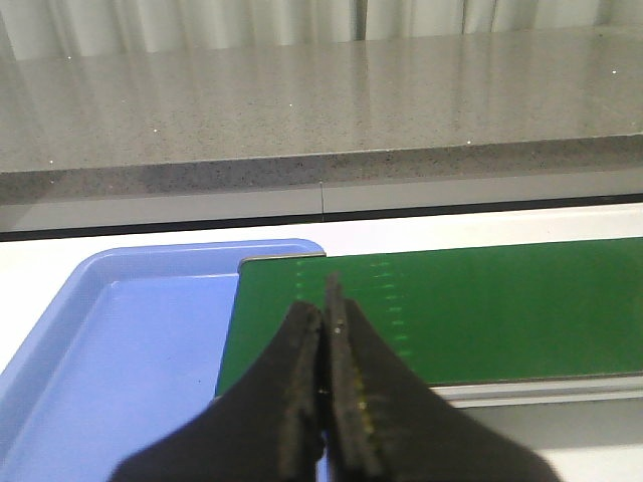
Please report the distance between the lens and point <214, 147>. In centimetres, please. 61.2 cm
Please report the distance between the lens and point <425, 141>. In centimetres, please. 60.1 cm
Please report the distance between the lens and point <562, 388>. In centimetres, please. 31.8 cm
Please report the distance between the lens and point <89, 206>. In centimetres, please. 61.1 cm
